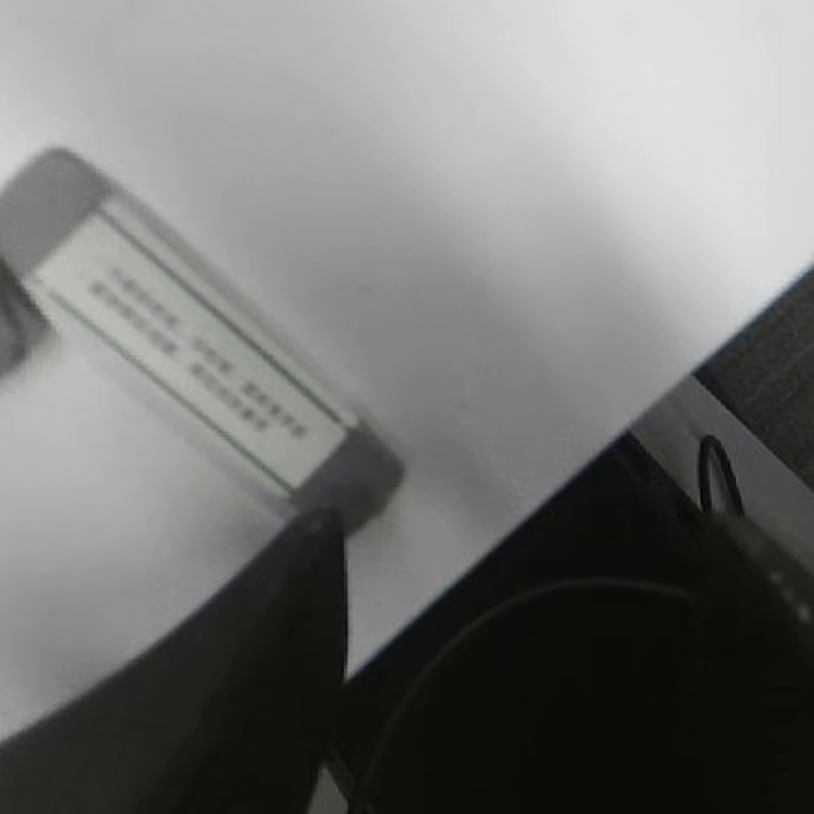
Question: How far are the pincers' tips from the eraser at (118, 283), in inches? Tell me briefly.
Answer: The fingertips are 2.7 in from the eraser at (118, 283).

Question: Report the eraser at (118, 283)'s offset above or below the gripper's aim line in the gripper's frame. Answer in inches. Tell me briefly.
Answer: Shift 1.3 in up.

